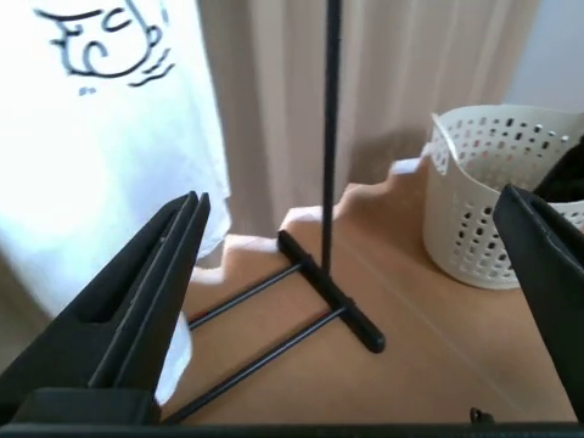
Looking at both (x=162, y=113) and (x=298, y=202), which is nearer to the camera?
(x=162, y=113)

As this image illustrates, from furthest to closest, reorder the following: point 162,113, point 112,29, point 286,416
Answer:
point 286,416 → point 162,113 → point 112,29

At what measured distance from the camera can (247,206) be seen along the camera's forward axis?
1006 mm

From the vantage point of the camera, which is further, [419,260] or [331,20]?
[419,260]

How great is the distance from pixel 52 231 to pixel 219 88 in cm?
48.7

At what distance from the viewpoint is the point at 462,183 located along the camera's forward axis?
759mm

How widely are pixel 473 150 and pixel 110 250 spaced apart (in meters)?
0.955

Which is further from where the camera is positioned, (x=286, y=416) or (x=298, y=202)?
(x=298, y=202)

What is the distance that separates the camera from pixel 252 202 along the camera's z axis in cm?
99.5

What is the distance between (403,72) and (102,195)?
83.3 cm

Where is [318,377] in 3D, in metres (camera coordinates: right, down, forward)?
(0.055, 0.334, 0.838)

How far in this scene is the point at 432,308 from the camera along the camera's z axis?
0.939 meters

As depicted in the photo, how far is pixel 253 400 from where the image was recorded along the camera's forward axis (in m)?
0.815

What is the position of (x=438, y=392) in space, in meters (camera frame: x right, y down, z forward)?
(0.302, 0.358, 0.801)

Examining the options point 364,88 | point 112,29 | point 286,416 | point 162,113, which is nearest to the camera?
point 112,29

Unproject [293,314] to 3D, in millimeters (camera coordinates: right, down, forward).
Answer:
(5, 225, 946)

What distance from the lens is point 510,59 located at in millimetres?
1246

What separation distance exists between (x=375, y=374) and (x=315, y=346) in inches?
5.60

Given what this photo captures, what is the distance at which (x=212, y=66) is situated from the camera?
2.354 feet

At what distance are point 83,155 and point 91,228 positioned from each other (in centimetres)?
6.7

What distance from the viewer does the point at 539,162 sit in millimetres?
1006

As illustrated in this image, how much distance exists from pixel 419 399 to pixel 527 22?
1.135 m

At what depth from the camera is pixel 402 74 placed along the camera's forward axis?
3.287 feet
